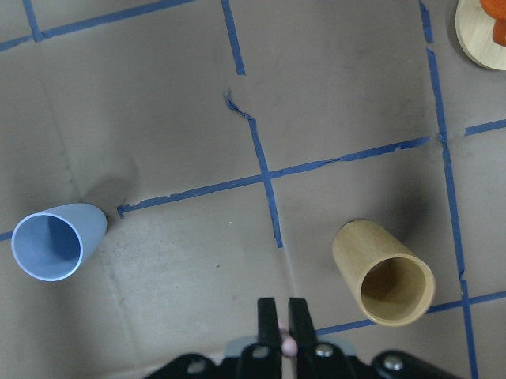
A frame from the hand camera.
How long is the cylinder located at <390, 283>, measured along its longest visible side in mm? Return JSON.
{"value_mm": 141}
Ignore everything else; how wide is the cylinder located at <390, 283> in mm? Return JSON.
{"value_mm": 79}
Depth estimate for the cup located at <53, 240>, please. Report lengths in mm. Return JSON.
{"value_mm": 463}
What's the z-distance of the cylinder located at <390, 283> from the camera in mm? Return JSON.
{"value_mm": 454}
